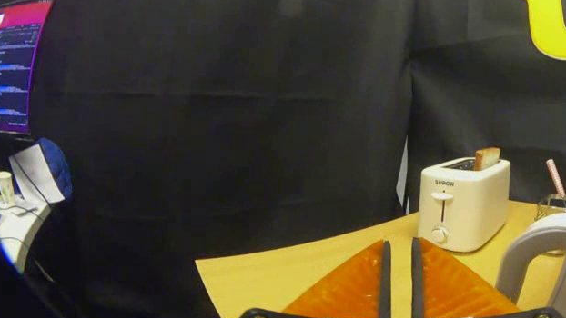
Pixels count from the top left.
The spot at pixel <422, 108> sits 90 centimetres from the camera.
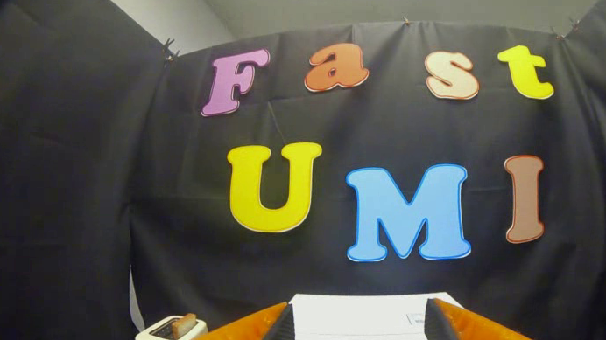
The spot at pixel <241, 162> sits 90 centimetres from the camera.
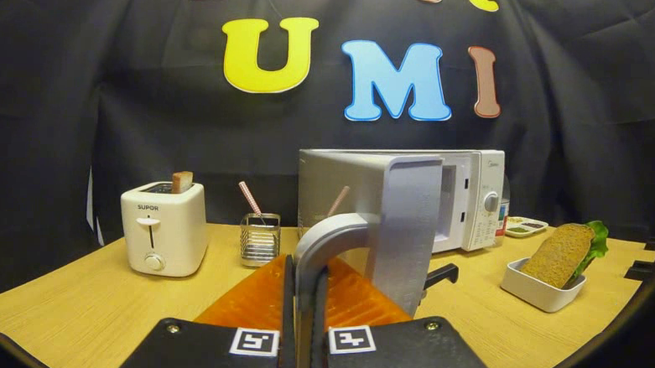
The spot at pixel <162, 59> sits 67 centimetres from the camera.
